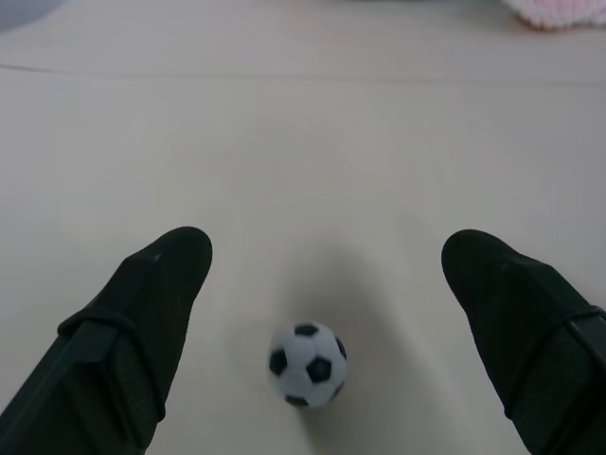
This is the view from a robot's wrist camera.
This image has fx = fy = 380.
Measured in 3D, the distance from point (x=56, y=342) to point (x=195, y=244) is 4 cm.
When point (x=299, y=360) and point (x=561, y=353) are compared by camera distance, the farther is point (x=299, y=360).
The segment joining point (x=547, y=278) and point (x=178, y=239) has a length of 8 cm.
The distance from point (x=515, y=350) to point (x=299, y=360) is 5 cm.
